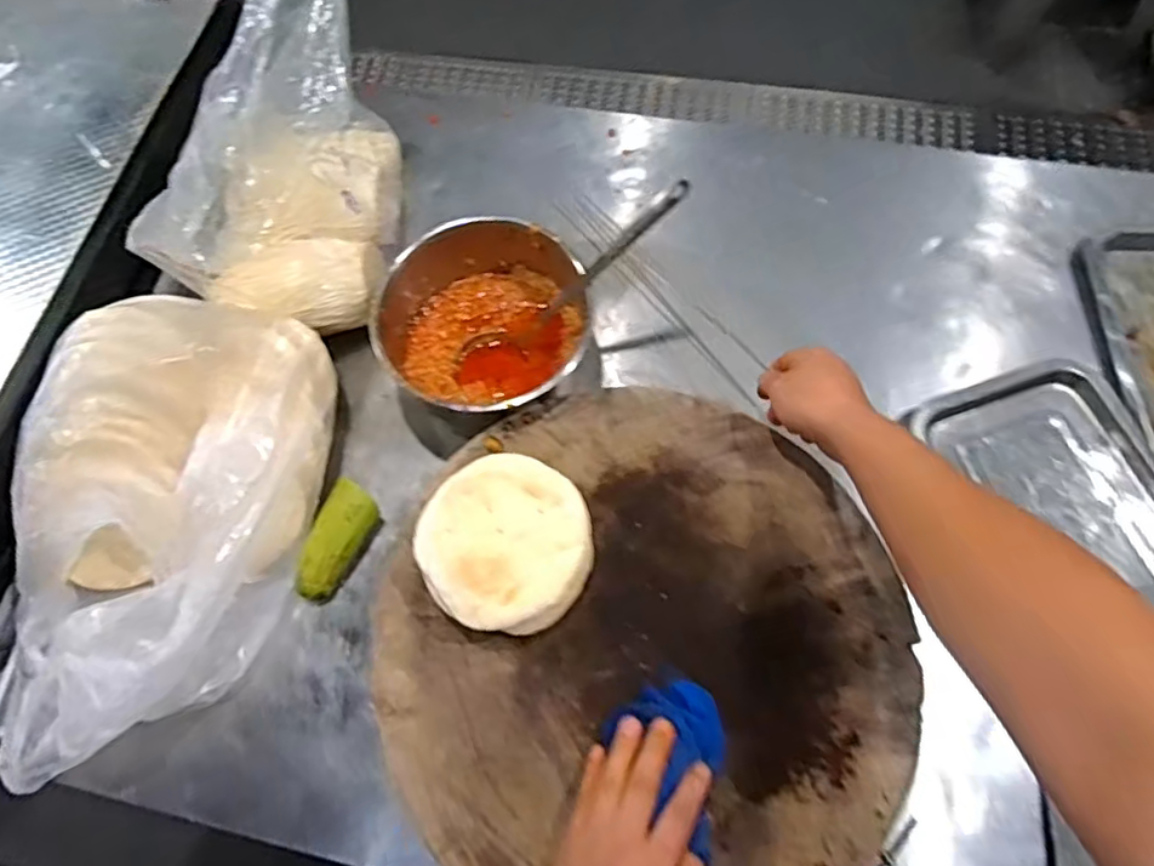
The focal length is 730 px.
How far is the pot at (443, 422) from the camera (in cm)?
69.7
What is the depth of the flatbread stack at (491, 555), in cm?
56.6
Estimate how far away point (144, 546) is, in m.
0.567
